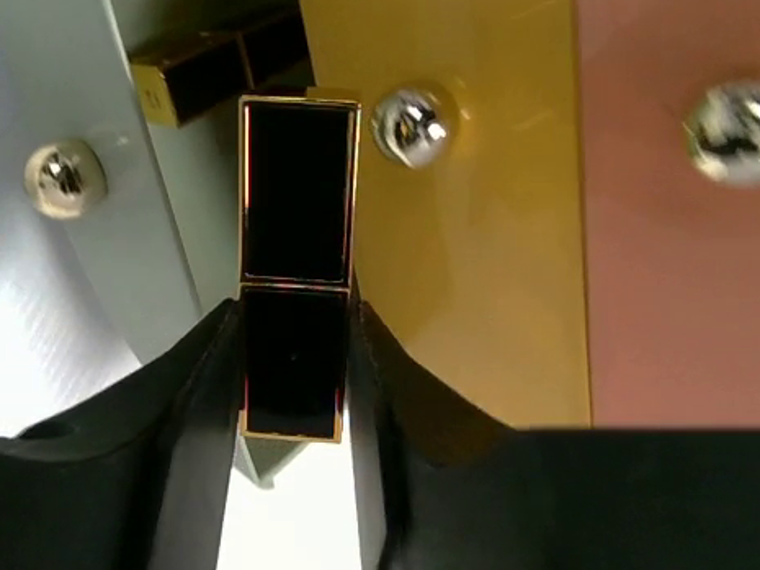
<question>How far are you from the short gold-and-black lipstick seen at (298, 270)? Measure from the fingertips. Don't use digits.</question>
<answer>Two centimetres.</answer>
